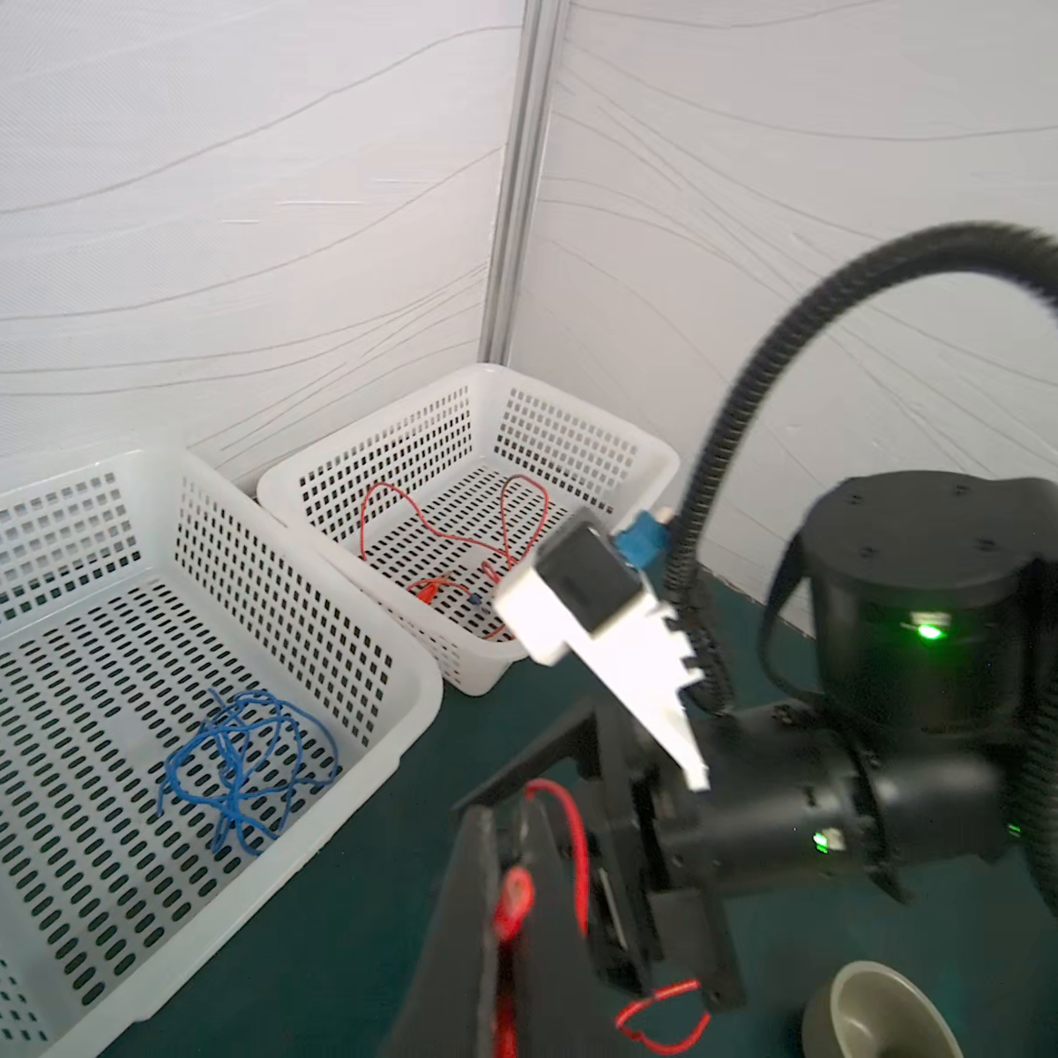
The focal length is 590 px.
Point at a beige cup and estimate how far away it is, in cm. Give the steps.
Pixel: (872, 1016)
Endpoints: (806, 1009), (935, 1009)
Span in the image = 935 - 806 = 129 px
Actual span ≈ 6.6 cm
Distance from the camera = focal length × actual span / span in the image = 590 × 6.6 / 129 = 30.2 cm
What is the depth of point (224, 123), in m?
0.451
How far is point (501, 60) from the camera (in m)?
0.610
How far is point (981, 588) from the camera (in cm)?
14.9
